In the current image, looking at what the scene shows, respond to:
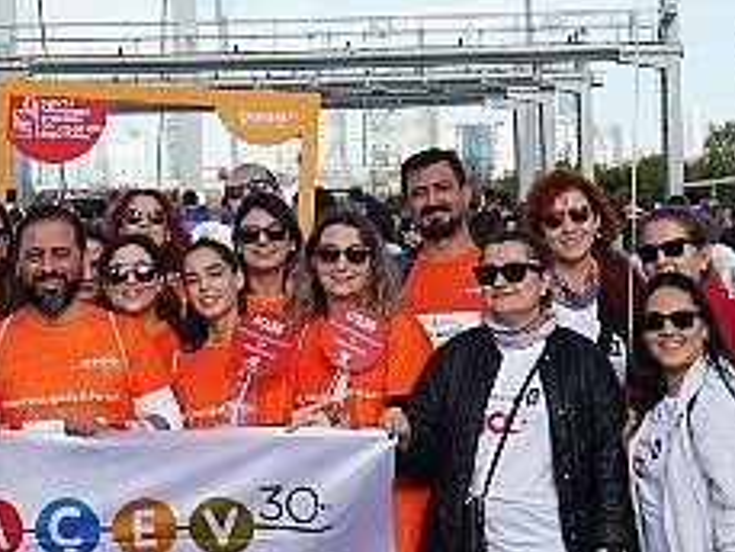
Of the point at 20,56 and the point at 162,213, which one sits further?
the point at 20,56

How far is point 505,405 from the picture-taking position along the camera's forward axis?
5.35 metres

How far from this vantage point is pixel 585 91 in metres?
47.8

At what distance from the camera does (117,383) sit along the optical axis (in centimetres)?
566

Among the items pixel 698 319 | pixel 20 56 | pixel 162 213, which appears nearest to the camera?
pixel 698 319

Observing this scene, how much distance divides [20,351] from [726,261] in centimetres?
554

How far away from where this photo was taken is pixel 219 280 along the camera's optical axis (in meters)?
6.14

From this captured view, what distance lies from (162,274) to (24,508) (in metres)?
1.14

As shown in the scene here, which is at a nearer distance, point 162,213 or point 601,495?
point 601,495

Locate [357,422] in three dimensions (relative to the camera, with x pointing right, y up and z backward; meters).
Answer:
(-0.03, -0.39, -5.75)

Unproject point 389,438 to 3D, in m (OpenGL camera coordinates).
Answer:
(0.06, -0.42, -5.60)

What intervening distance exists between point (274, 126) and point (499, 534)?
14.3m

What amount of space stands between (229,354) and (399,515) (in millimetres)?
748

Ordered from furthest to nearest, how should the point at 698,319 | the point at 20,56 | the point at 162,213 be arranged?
the point at 20,56 > the point at 162,213 > the point at 698,319

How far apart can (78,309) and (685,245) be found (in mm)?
1804

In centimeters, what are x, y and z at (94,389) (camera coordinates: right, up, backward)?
(-73, -30, -562)

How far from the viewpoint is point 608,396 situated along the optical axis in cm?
537

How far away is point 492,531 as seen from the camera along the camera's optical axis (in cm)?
537

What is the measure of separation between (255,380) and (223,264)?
0.39 metres

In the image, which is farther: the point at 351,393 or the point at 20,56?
the point at 20,56

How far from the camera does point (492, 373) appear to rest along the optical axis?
5384 millimetres

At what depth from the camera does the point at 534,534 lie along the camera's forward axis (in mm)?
5349

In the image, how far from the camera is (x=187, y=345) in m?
6.34
